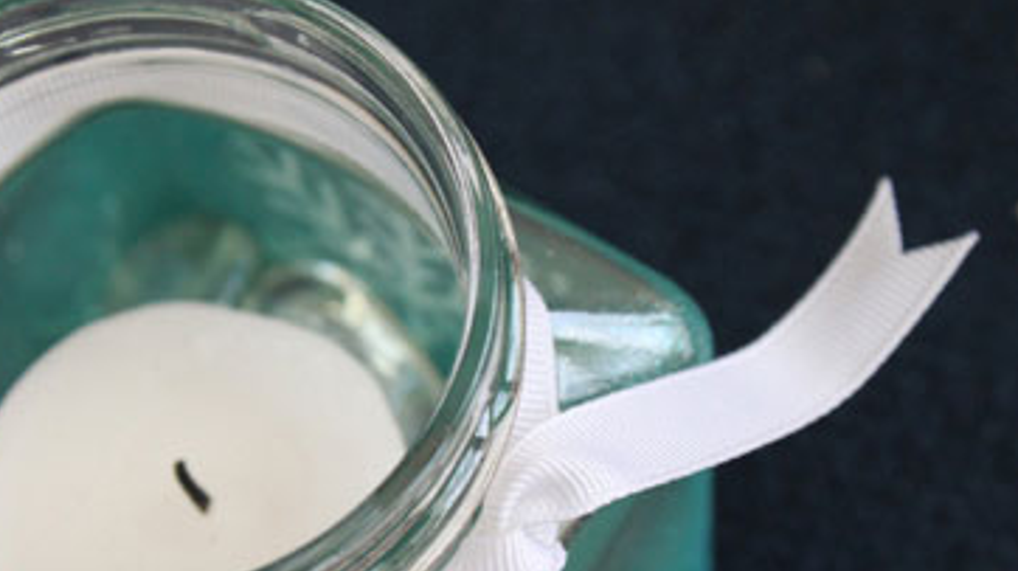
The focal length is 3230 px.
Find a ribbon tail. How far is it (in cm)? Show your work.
Location: (732, 383)
Edges: (496, 524), (974, 237)
Size in pixels = √((974 − 496)² + (524 − 237)²) = 558 px
True size ≈ 4.8 cm
Depth = focal length × true size / size in pixels = 3230 × 4.8 / 558 = 27.8 cm
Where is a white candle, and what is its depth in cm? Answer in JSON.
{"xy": [172, 457], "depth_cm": 27.4}
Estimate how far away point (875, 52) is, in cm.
36.0
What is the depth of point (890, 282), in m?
0.281
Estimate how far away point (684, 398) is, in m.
0.273
